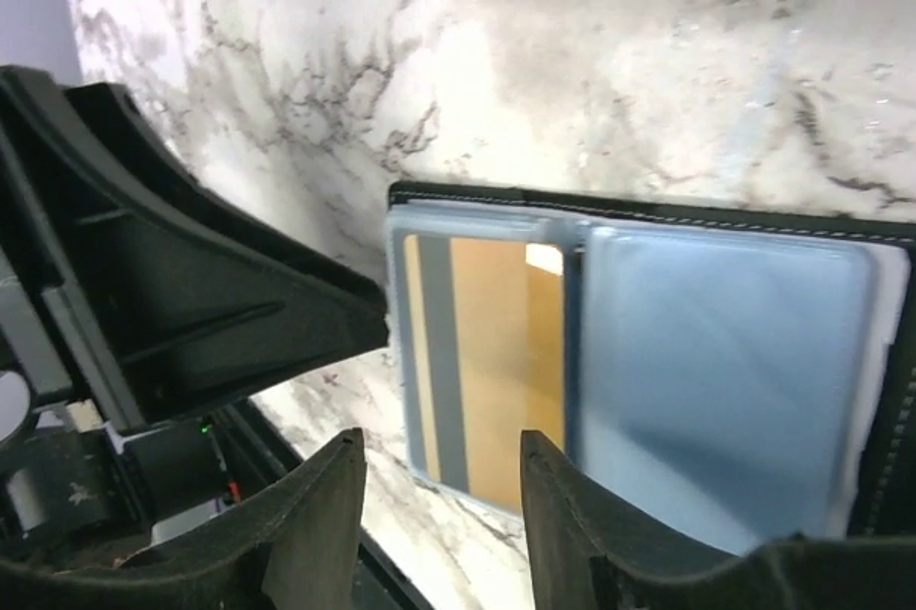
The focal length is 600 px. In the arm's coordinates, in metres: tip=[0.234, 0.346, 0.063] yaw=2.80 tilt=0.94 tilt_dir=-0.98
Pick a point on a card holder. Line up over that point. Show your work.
Card holder: pixel (891, 453)
Spot straight below the gripper: (527, 406)
Gap right in the image ≈ 0.085 m
Gap up in the image ≈ 0.013 m (measured in the arm's xy plane; from this camera angle, the point appears below the landing spot)
Image right, in the arm's axes = (cos(yaw), sin(yaw)) = (cos(2.80), sin(2.80)) = (-0.942, 0.335)
Image up, in the arm's axes = (-sin(yaw), cos(yaw)) = (-0.335, -0.942)
Move = gap right × image right + gap up × image up = 0.085 × (-0.942, 0.335) + 0.013 × (-0.335, -0.942) = (-0.084, 0.016) m
Goal = tip + move = (0.234, 0.346) + (-0.084, 0.016) = (0.150, 0.362) m
Distance to move = √((-0.084)² + 0.016²) = 0.086 m
Already lined up (within 0.02 m)? 0.086 ≥ 0.02, so no
